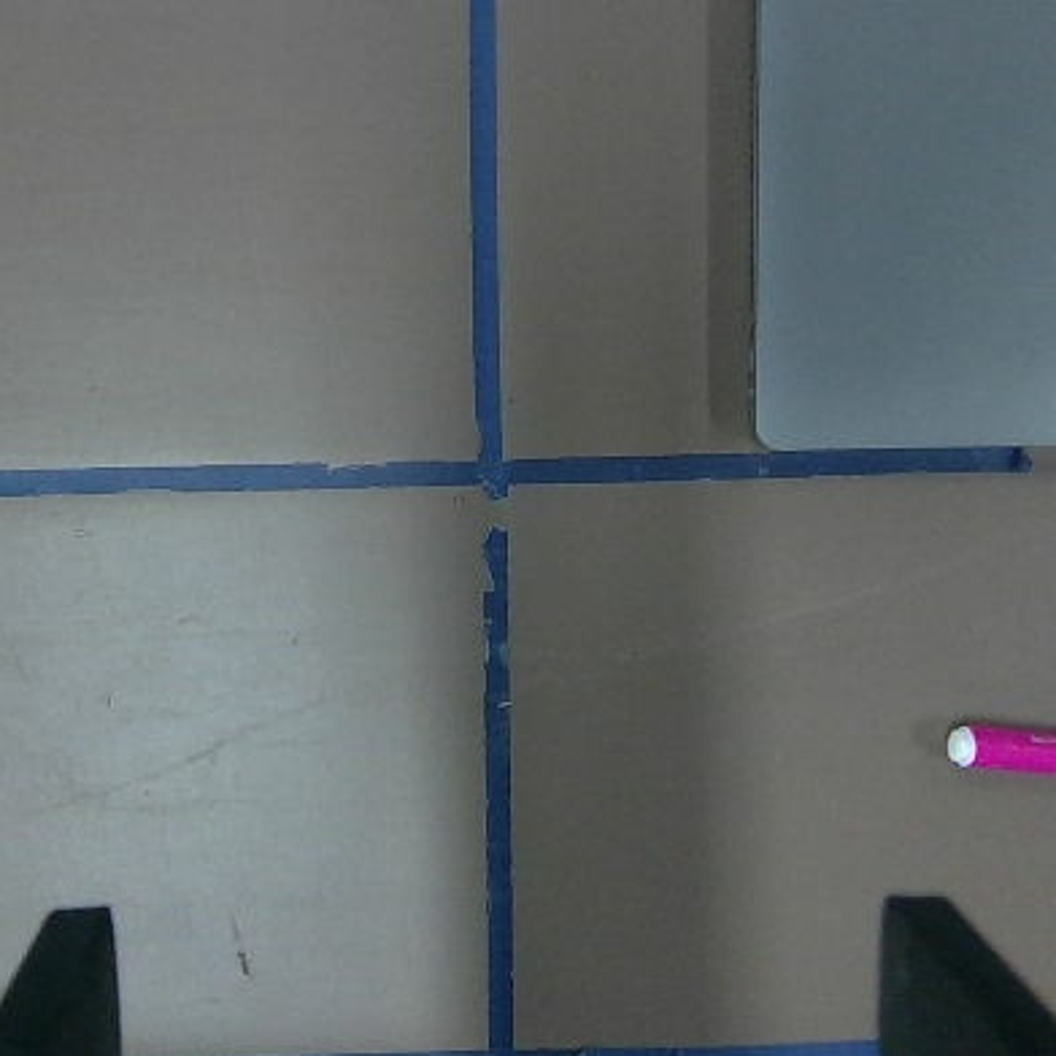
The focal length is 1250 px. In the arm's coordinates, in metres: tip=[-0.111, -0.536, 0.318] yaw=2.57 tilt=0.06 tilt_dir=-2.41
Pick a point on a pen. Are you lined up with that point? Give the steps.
Pen: pixel (976, 744)
Where the gripper would land: (419, 580)
Gap right in the picture ≈ 0.214 m
Gap up in the picture ≈ -0.068 m
Picture right, in the arm's axes = (cos(yaw), sin(yaw)) = (cos(2.57), sin(2.57)) = (-0.841, 0.541)
Picture up, in the arm's axes = (-sin(yaw), cos(yaw)) = (-0.541, -0.841)
Move = gap right * picture right + gap up * picture up = 0.214 * (-0.841, 0.541) + (-0.068) * (-0.541, -0.841) = (-0.143, 0.173) m
Target = tip + move = (-0.111, -0.536) + (-0.143, 0.173) = (-0.254, -0.363) m
Distance to move = sqrt((-0.143)^2 + 0.173^2) = 0.224 m
Lined up (within 0.02 m)? 0.224 >= 0.02, so no
